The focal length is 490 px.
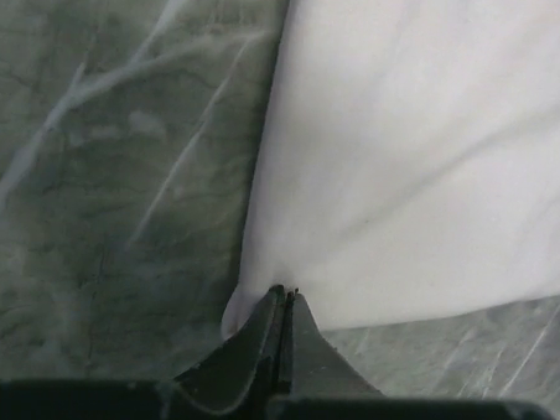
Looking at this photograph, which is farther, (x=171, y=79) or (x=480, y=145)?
(x=480, y=145)

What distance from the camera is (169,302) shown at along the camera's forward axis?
0.440ft

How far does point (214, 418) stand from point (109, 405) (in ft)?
0.037

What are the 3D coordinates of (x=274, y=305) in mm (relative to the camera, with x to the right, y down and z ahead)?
(-1, 25, 126)

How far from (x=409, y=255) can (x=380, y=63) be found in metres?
0.068

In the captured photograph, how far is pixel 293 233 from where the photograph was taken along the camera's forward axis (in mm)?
143

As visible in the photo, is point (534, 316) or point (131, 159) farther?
point (534, 316)

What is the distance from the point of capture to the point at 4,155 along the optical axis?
10.2 centimetres

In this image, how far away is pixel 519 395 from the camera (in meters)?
0.296

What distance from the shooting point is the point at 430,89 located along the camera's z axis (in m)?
0.151

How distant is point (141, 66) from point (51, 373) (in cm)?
7.8

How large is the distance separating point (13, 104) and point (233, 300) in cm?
7.6

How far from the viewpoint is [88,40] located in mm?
105

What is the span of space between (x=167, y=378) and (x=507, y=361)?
0.212 m

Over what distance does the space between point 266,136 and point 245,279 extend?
0.136 ft

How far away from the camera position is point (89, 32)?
0.104 metres

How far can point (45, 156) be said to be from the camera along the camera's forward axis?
4.20 inches

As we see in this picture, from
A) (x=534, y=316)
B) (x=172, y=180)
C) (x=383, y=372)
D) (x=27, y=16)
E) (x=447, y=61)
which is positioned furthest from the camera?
(x=534, y=316)

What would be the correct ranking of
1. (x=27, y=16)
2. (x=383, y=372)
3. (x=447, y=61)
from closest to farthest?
1. (x=27, y=16)
2. (x=447, y=61)
3. (x=383, y=372)

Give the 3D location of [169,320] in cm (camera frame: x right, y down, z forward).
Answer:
(-3.1, 3.1, 13.6)

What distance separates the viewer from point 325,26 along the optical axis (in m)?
0.127

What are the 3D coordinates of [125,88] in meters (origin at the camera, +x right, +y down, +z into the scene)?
(-0.034, -0.027, 0.111)

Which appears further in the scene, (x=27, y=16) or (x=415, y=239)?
(x=415, y=239)
